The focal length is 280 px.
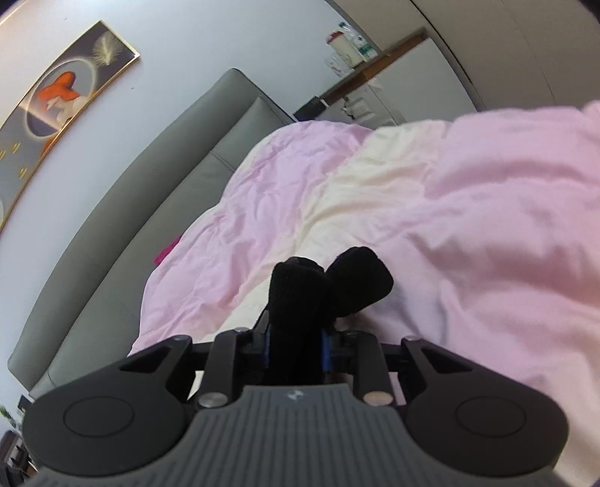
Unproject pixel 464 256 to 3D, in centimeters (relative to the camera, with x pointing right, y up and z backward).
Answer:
(13.2, -0.3, -19.6)

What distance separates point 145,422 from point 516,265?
8.52 inches

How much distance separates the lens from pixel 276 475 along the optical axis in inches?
1.44

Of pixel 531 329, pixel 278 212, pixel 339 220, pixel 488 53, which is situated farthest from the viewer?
pixel 488 53

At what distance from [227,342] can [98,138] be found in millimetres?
1344

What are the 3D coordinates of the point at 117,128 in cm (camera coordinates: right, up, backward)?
(-81.9, 55.1, -95.9)

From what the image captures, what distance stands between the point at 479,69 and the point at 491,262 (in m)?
1.490

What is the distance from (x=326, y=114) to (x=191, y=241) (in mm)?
961

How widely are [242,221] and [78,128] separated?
107.5cm

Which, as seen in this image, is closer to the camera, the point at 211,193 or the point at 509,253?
the point at 509,253

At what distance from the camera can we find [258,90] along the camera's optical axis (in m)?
1.076

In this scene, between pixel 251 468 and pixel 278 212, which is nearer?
pixel 251 468

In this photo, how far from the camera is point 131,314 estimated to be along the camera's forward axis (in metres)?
0.883

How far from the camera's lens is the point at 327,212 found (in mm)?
400

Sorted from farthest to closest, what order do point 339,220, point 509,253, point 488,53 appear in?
point 488,53
point 339,220
point 509,253

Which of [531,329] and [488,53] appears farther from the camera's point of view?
[488,53]

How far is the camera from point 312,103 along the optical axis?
4.059 ft

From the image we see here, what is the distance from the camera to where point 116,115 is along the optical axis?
37.35 inches

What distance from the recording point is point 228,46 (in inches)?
41.01

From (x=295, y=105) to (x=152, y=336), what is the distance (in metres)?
1.140

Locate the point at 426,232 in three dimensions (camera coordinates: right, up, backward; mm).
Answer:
(119, 18, -242)

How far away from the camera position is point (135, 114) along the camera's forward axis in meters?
0.978

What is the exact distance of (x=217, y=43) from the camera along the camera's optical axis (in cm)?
102.3
